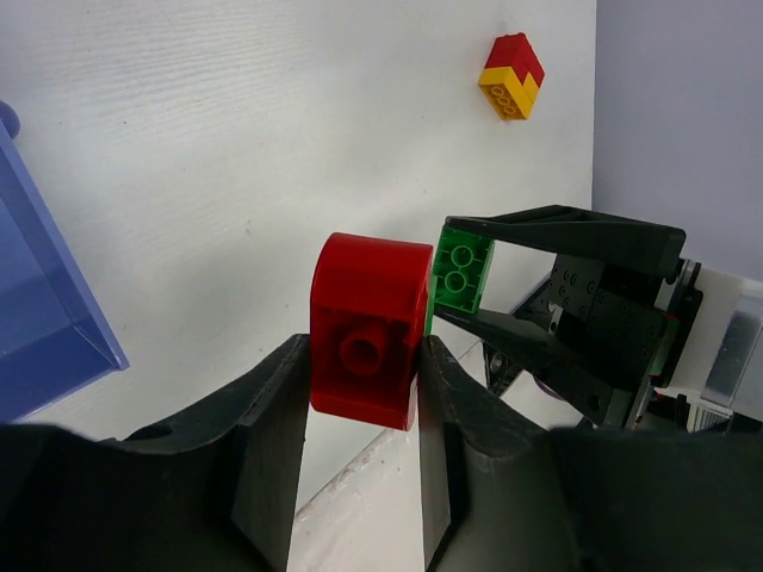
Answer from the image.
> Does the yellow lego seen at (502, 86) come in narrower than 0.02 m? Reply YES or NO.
NO
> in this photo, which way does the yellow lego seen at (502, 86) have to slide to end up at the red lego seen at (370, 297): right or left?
left
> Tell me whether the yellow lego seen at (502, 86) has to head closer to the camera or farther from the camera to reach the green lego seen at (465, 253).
closer
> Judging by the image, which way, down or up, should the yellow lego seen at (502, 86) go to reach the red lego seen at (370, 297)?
down
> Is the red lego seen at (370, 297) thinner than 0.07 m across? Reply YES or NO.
YES
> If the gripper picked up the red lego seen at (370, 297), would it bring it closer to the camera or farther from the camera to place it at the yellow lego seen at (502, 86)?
farther
